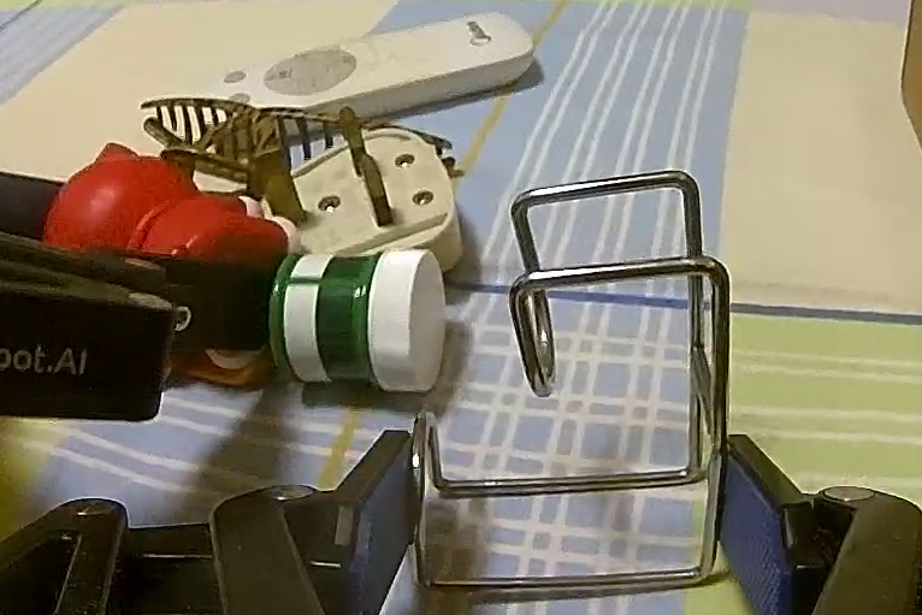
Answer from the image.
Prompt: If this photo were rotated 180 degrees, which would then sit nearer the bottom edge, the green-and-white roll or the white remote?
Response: the white remote

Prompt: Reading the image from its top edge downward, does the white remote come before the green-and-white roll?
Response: yes

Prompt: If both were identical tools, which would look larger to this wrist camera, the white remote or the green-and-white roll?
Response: the green-and-white roll

